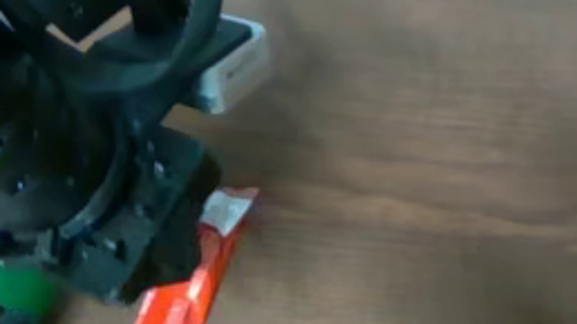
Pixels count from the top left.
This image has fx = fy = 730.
[request] Camera-wise, point [177, 175] or point [405, 244], which is closer?
1. point [177, 175]
2. point [405, 244]
[reply] 1
[request] How far is point [253, 150] from where the picture was taken?
1. 725 mm
2. 446 mm
[reply] 2
[request] Please give distance of point [394, 264] from point [531, 25].
1. 206 mm
2. 110 mm
[reply] 1
